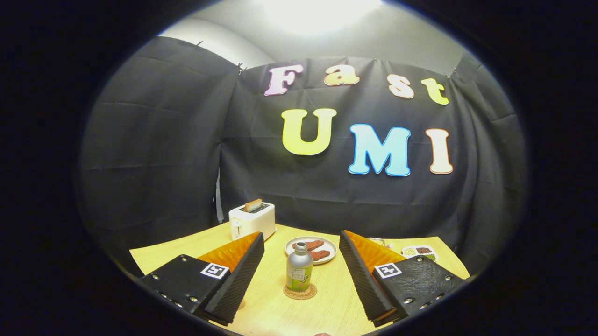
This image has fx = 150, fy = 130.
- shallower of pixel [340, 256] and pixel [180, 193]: pixel [340, 256]
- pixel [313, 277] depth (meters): 0.361
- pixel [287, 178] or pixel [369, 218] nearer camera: pixel [369, 218]
